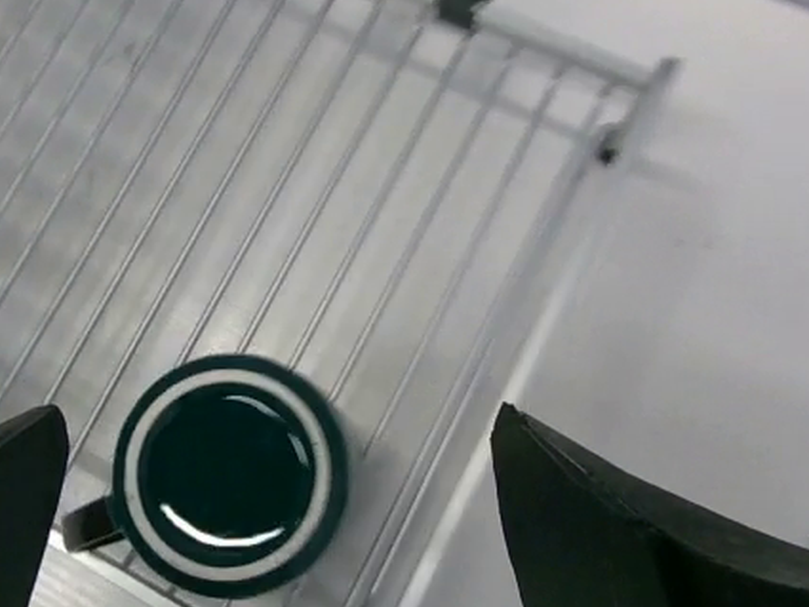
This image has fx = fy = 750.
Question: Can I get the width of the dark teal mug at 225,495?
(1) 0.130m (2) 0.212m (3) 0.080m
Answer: 3

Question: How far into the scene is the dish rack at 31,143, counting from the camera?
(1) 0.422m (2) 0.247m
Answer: 1

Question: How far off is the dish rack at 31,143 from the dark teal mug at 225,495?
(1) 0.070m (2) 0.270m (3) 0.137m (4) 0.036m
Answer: 2

